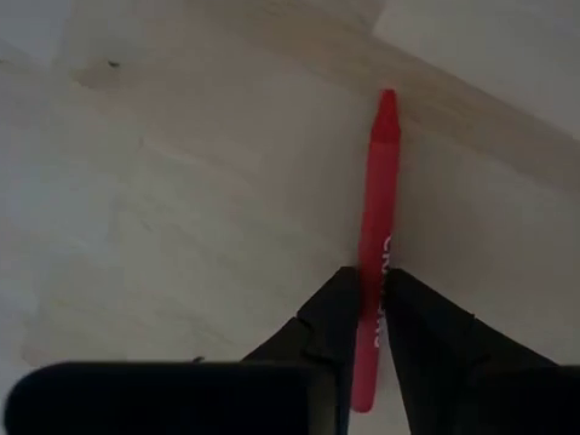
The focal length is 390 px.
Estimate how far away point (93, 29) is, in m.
0.111
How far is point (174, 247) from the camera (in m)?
0.118
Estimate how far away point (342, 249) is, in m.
0.111
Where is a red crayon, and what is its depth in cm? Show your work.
Pixel: (384, 137)
Endpoints: (358, 411), (390, 90)
Size in the image = sqrt((390 - 358)^2 + (411 - 90)^2) = 323 px
True size: about 9.0 cm
Depth = focal length * true size / size in the image = 390 * 9.0 / 323 = 10.9 cm
